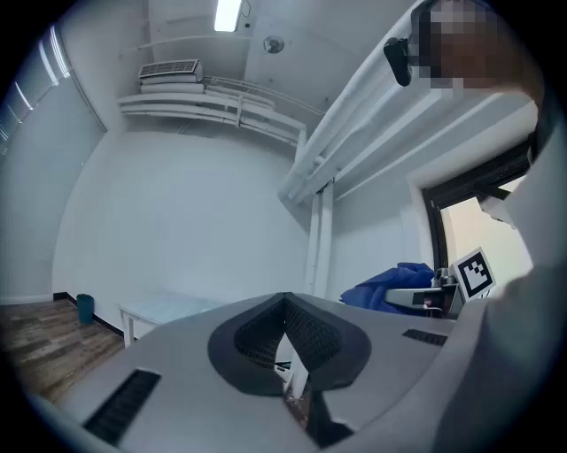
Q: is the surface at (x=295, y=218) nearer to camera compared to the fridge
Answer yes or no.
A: not in frame
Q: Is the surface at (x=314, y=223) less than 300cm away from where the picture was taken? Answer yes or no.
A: yes
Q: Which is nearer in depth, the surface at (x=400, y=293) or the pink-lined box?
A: pink-lined box not found
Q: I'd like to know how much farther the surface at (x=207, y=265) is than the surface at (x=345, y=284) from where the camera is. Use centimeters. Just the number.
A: 16.3
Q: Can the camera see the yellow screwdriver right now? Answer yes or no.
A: no
